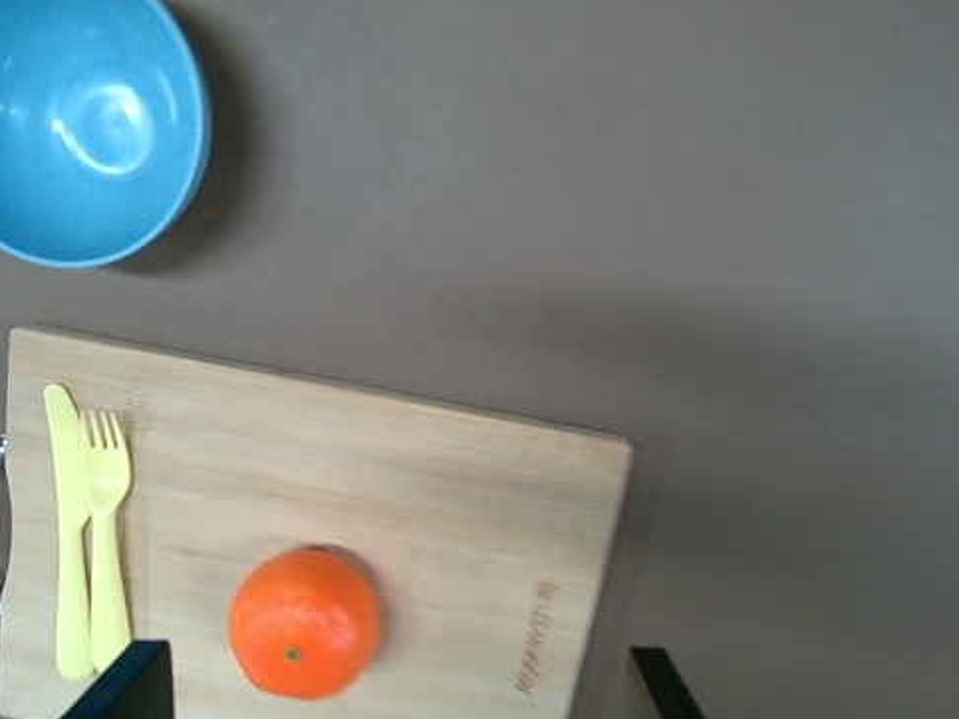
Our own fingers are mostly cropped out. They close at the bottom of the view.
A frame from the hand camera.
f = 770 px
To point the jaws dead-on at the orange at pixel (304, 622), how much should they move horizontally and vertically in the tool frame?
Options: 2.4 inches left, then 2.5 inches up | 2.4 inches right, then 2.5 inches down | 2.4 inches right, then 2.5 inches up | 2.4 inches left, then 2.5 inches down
2.4 inches left, then 2.5 inches down
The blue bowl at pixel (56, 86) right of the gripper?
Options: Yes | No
No
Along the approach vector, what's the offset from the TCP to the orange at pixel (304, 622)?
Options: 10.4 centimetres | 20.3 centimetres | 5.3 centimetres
20.3 centimetres
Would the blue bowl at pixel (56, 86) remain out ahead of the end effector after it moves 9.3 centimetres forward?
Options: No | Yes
Yes
